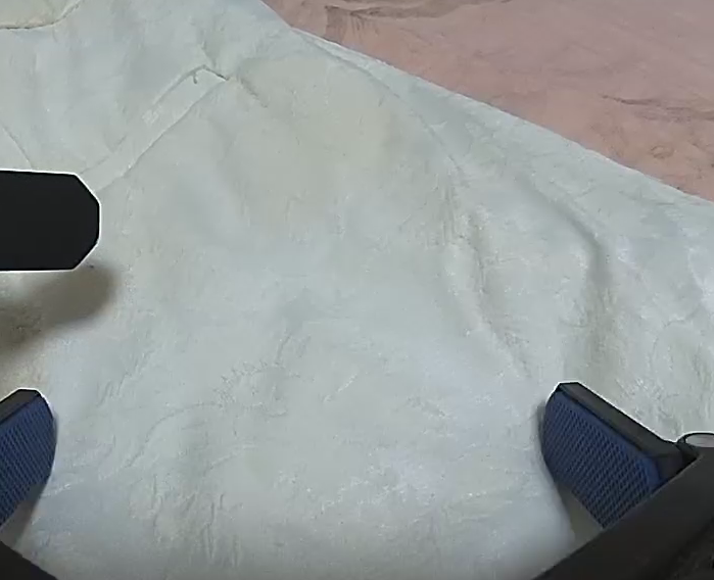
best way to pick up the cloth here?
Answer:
Pinch a raised fold gently, then lift slowly.
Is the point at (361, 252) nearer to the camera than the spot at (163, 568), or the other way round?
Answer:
Between the point at (361, 252) and the spot at (163, 568), the nearer to the camera turns out to be the spot at (163, 568).
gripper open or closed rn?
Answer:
It's open, with the fingers spread wide apart.
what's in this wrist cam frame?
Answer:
A gripper with blue textured pads is over a wrinkled, pale whitish fabric, with a pinkish surface in the upper right corner.
